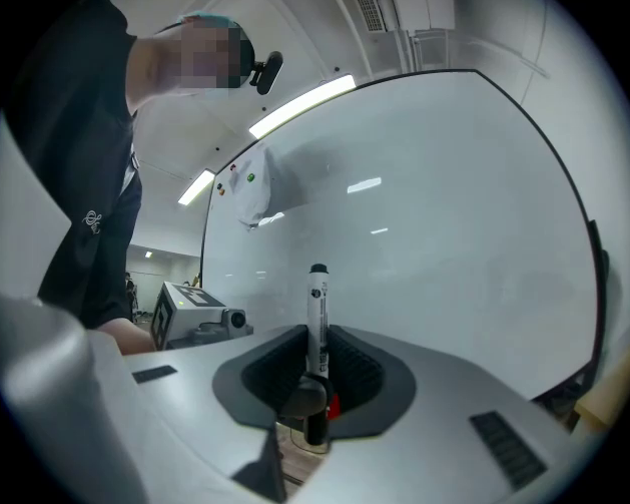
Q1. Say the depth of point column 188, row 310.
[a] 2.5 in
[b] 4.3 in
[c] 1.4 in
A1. [b] 4.3 in

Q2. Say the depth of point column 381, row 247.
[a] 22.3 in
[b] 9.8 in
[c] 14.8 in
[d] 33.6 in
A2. [b] 9.8 in

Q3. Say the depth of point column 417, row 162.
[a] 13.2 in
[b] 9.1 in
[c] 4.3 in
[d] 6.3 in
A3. [b] 9.1 in

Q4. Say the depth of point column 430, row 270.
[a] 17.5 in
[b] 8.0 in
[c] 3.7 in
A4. [b] 8.0 in

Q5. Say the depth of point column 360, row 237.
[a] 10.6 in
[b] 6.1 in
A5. [a] 10.6 in

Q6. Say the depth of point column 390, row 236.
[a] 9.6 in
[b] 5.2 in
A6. [a] 9.6 in

